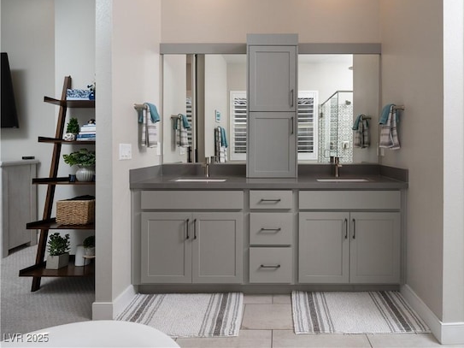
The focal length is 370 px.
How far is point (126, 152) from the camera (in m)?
2.54
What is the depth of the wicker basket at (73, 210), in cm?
268.4
